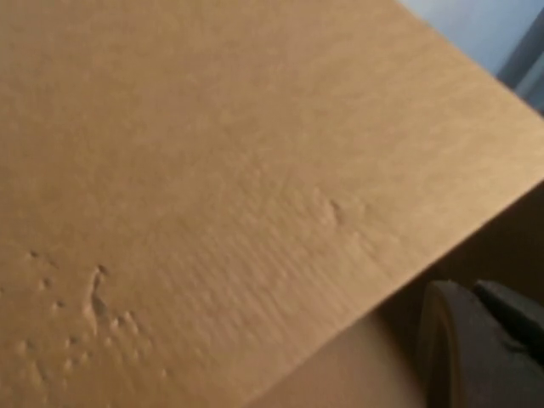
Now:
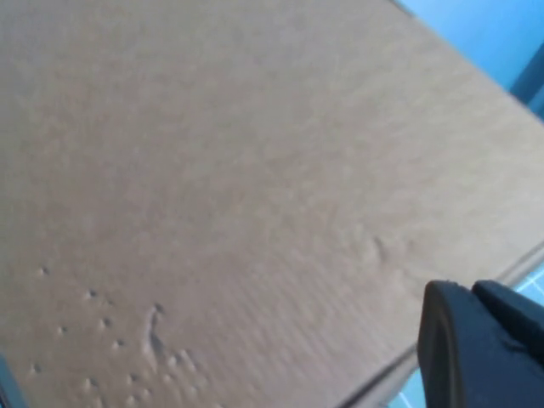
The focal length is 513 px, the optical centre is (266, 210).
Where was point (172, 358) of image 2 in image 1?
[114, 320]
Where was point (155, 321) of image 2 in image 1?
[97, 283]
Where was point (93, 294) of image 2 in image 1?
[33, 255]
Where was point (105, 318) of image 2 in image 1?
[45, 279]
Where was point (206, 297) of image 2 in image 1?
[153, 260]
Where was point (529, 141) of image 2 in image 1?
[492, 109]
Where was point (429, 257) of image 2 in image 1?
[387, 220]
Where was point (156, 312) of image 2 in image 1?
[100, 273]
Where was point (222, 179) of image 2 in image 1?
[174, 144]
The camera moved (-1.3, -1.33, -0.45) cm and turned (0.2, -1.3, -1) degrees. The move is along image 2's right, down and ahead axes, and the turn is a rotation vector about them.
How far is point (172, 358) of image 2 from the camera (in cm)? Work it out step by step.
In image 1: (114, 320)
Lens distortion: small
With the camera's turn undone = (114, 320) rotated by (-0.2, 1.3, 1) degrees = (125, 319)
Shift in x = 125 - 172 = -47 px
Pixels from centre = 125 - 266 = -141 px
Depth = (focal length * move right - pixels from centre * move ahead) / shift = (513 * (-1.3) - (-141) * (-0.45)) / (-47) = (-666.9 - 63.45) / (-47) = -730.35 / (-47) = 15.5 cm
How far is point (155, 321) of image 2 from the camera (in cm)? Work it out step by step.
In image 1: (97, 283)
Lens distortion: small
With the camera's turn undone = (97, 283) rotated by (-0.2, 1.3, 1) degrees = (108, 281)
Shift in x = 108 - 155 = -47 px
Pixels from centre = 108 - 266 = -158 px
Depth = (focal length * move right - pixels from centre * move ahead) / shift = (513 * (-1.3) - (-158) * (-0.45)) / (-47) = (-666.9 - 71.1) / (-47) = -738 / (-47) = 15.7 cm
